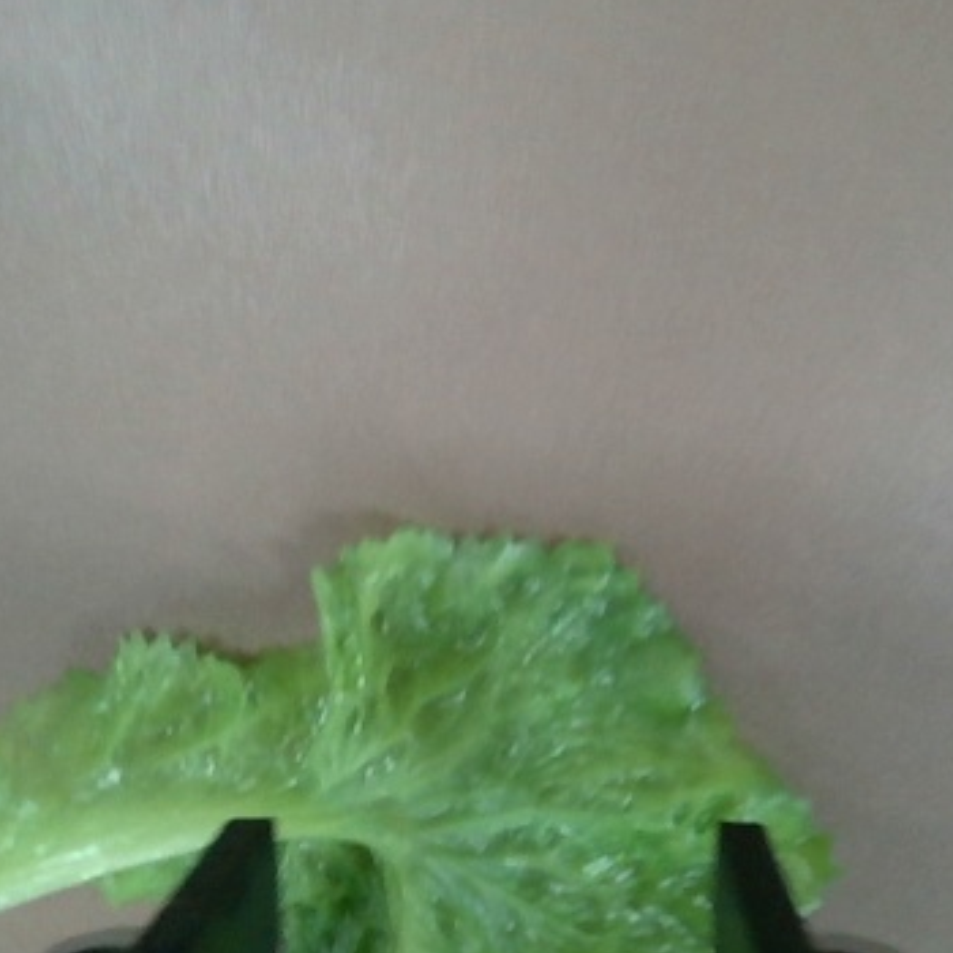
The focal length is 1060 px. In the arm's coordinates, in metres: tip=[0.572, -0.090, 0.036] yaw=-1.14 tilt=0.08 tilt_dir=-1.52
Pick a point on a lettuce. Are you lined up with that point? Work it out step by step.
Lettuce: at (499, 766)
Where the gripper would land: (491, 832)
Error right in the image: about 0.002 m
Error up in the image: about 0.011 m
Image right, in the arm's axes = (cos(yaw), sin(yaw)) = (cos(-1.14), sin(-1.14)) = (0.418, -0.909)
Image up, in the arm's axes = (-sin(yaw), cos(yaw)) = (0.909, 0.418)
Move = error right * image right + error up * image up = 0.002 * (0.418, -0.909) + 0.011 * (0.909, 0.418) = (0.011, 0.003) m
Target = tip + move = (0.572, -0.090) + (0.011, 0.003) = (0.583, -0.087) m
Distance to move = sqrt(0.011^2 + 0.003^2) = 0.011 m
Lined up (within 0.02 m)? 0.011 < 0.02, so yes
